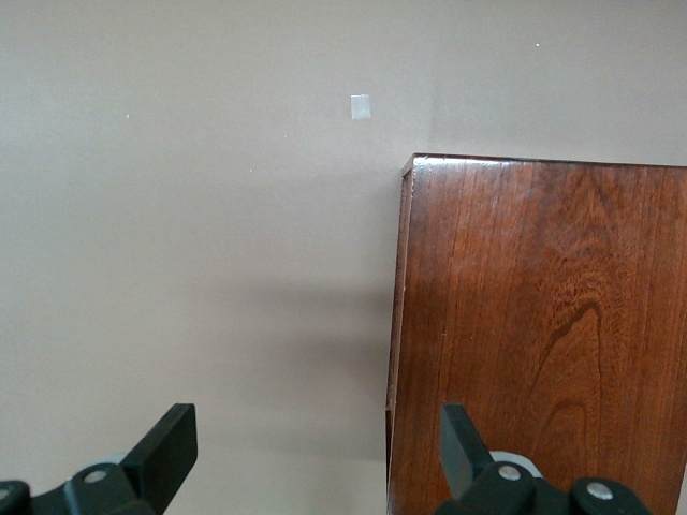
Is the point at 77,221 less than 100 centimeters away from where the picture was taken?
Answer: yes
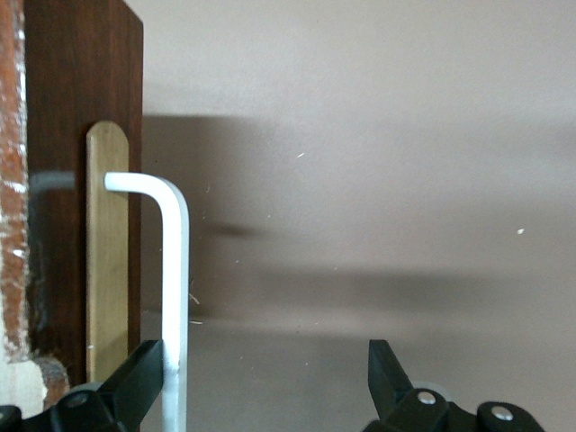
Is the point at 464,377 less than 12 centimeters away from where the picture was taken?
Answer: no
